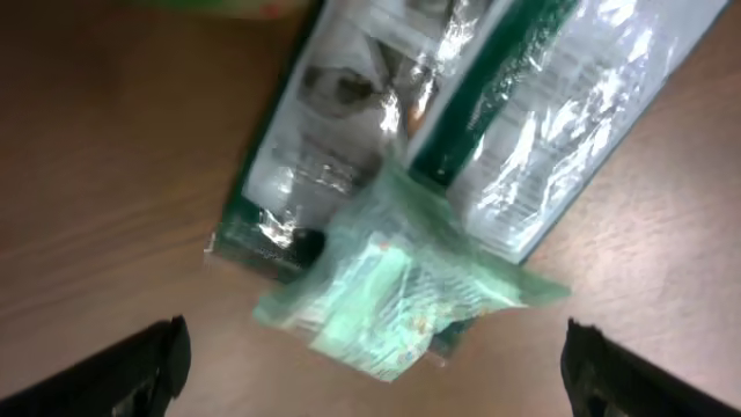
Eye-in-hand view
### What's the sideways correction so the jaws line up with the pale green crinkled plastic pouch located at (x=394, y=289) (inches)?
Right 0.4 inches.

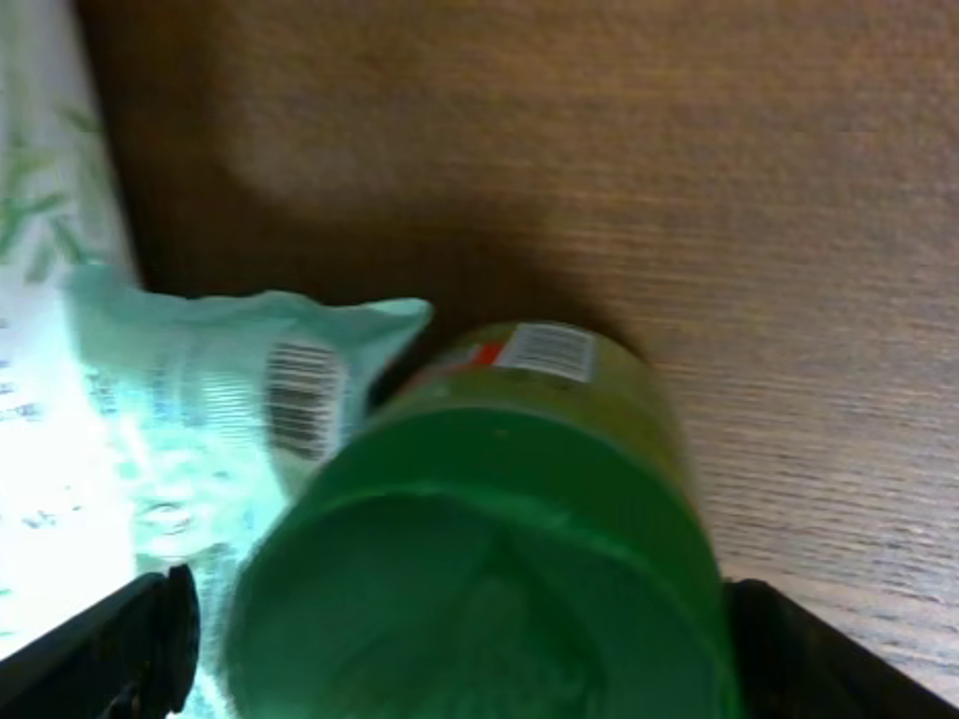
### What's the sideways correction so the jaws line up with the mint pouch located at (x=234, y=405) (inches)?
Left 1.6 inches.

